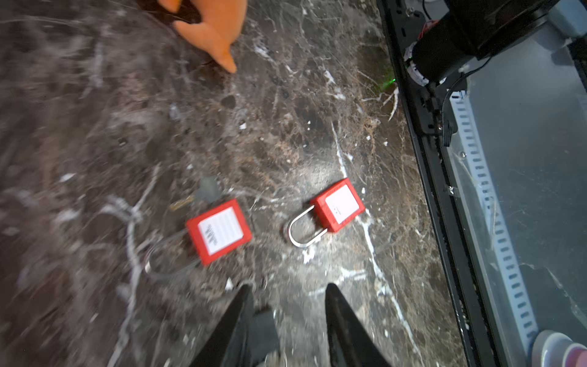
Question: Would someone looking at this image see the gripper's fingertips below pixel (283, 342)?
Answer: No.

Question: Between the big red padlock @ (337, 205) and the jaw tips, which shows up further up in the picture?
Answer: The big red padlock @ (337, 205).

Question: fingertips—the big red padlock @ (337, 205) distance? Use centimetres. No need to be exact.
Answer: 13 centimetres.

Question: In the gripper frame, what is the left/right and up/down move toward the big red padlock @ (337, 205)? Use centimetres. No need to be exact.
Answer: 5 centimetres to the right / 3 centimetres down.

